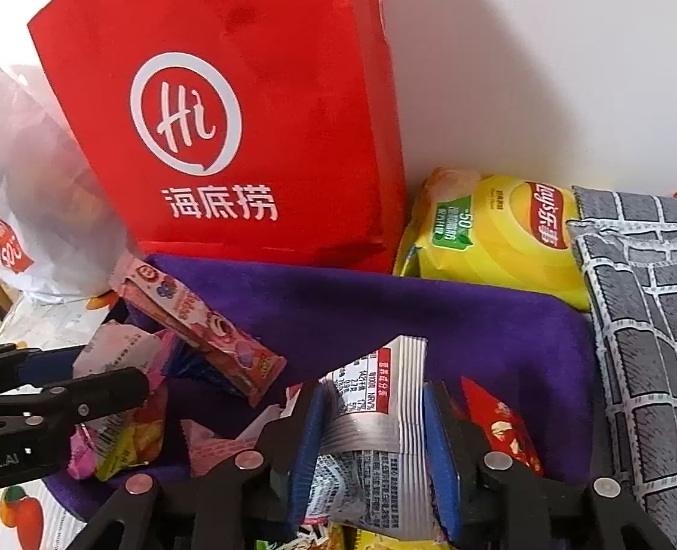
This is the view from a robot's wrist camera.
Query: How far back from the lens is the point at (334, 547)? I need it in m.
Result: 0.120 meters
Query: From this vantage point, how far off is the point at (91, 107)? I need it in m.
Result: 0.192 meters
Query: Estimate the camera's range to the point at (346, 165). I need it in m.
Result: 0.188 meters
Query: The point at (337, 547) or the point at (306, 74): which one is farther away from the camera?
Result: The point at (306, 74)
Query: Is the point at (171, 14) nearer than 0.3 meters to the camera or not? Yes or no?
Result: Yes
